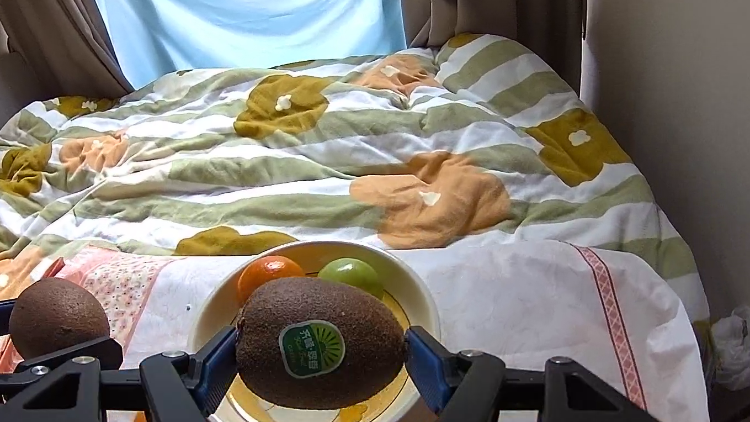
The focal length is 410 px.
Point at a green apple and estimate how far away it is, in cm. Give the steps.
Location: (351, 272)
Opposite edges: (327, 264), (381, 283)
Apparent span = sqrt((381 - 327)^2 + (283 - 264)^2) = 57 px
Physical span ≈ 4.7 cm
Depth = focal length * physical span / apparent span = 410 * 4.7 / 57 = 33.8 cm
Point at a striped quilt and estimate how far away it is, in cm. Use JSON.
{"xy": [462, 144], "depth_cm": 77.5}
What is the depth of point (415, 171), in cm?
77.5
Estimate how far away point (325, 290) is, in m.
0.130
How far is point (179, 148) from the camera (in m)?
0.986
